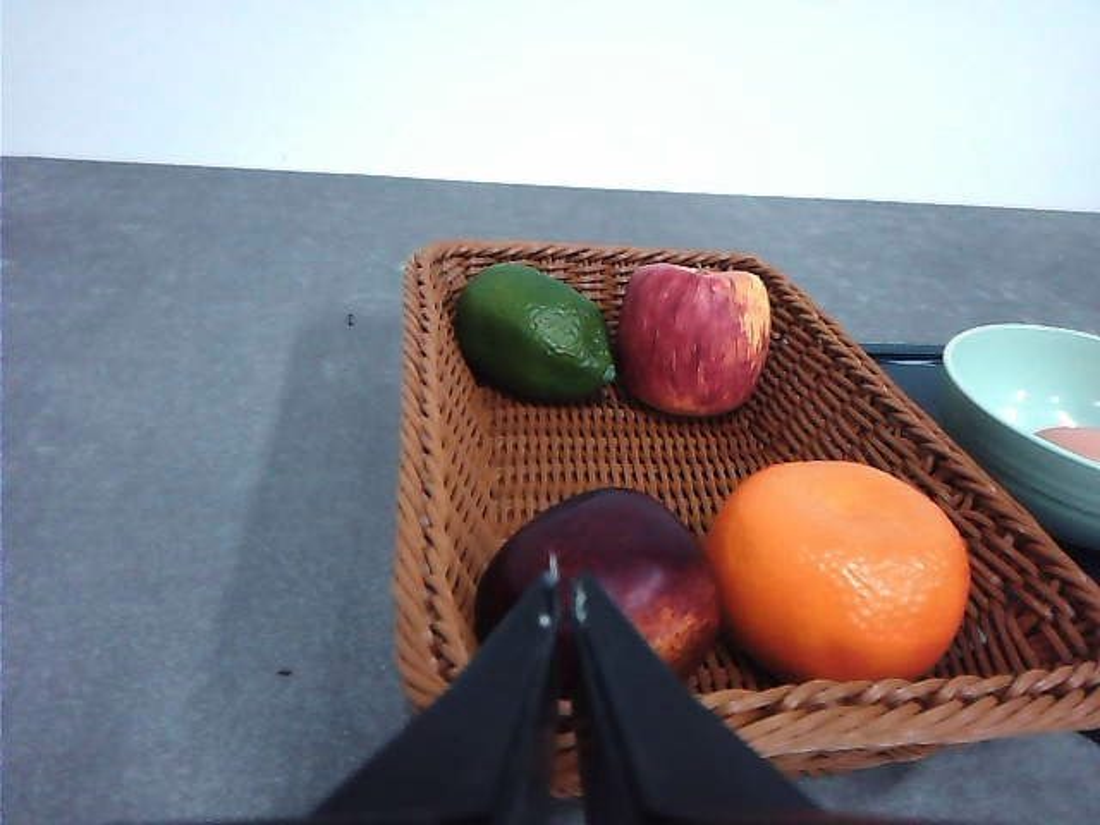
width of the green lime-shaped fruit at (533, 336), in cm? Answer in JSON.
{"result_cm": 5.5}

Find the distance between the wide brown woven wicker basket at (487, 459) and the camera. Report lengths in cm. Answer in JSON.
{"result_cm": 33.0}

How long is the green lime-shaped fruit at (533, 336) in actual size, in cm? Answer in JSON.
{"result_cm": 8.1}

